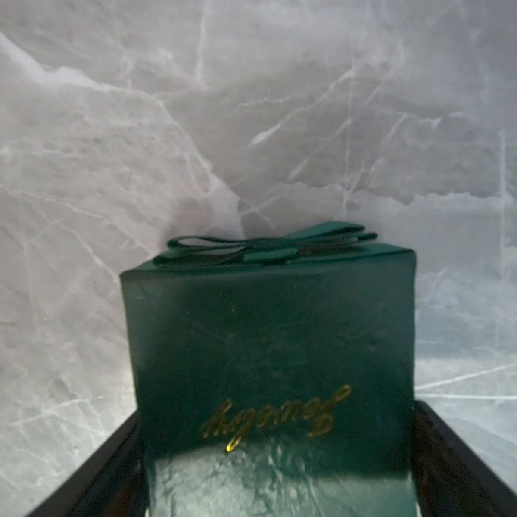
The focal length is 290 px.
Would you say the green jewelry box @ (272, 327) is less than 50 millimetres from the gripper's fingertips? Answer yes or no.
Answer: yes
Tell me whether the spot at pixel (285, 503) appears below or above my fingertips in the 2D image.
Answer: below
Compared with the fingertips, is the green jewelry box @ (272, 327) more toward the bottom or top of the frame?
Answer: top
